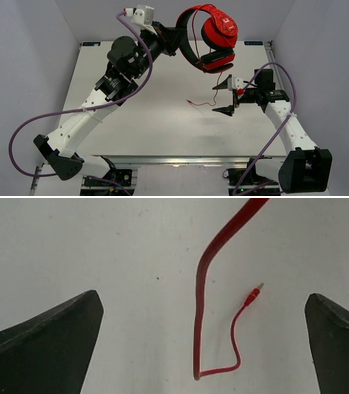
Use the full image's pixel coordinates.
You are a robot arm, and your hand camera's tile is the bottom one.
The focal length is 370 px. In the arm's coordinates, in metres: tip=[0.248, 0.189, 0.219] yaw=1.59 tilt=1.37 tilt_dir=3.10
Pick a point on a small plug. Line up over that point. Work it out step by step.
Small plug: at (253, 297)
Spot straight below the gripper: (137, 382)
Offset right in the image ≈ 0.108 m
Offset up in the image ≈ 0.089 m
Image right, in the arm's axes = (cos(yaw), sin(yaw)) = (cos(1.59), sin(1.59)) = (-0.019, 1.000)
Image up, in the arm's axes = (-sin(yaw), cos(yaw)) = (-1.000, -0.019)
Move = offset right × image right + offset up × image up = 0.108 × (-0.019, 1.000) + 0.089 × (-1.000, -0.019) = (-0.091, 0.106) m
New position = tip + move = (0.248, 0.189) + (-0.091, 0.106) = (0.157, 0.295) m
Distance to move = √((-0.091)² + 0.106²) = 0.140 m
Already lined up (within 0.02 m)? 0.140 ≥ 0.02, so no
